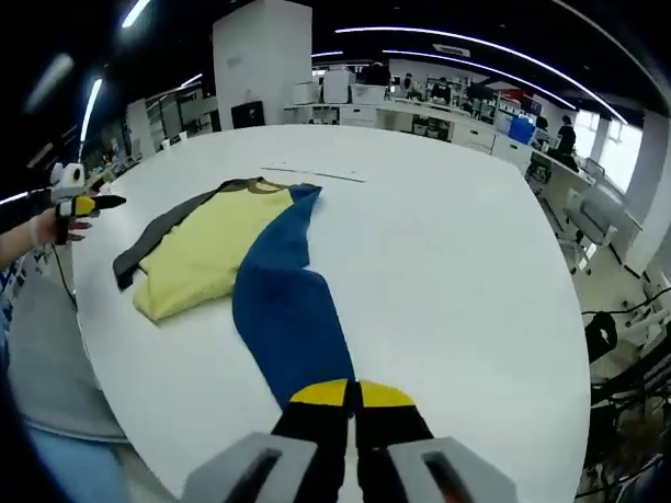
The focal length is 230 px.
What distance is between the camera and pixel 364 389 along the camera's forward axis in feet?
0.301

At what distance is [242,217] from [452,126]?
7.305 feet

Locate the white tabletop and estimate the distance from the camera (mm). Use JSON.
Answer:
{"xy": [446, 243], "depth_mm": 305}

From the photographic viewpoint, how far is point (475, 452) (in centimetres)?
10.7

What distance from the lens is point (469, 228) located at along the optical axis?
0.336 metres

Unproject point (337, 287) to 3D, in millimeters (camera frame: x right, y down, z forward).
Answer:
(2, 40, 253)

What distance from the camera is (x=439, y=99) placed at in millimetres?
4297

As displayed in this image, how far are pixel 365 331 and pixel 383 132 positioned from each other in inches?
36.36

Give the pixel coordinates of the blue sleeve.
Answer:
[287,309]

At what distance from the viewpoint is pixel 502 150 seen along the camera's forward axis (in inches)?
62.38

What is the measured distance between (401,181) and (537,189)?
382.5 centimetres

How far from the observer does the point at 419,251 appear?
294 mm

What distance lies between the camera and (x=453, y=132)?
5.835 feet

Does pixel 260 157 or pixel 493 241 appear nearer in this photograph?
pixel 493 241

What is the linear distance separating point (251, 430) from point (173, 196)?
1.985 ft

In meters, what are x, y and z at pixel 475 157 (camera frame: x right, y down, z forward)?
(0.504, -0.361, 0.688)

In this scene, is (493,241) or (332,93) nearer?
(493,241)

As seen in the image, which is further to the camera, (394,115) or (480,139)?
(394,115)

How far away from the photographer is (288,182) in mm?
478
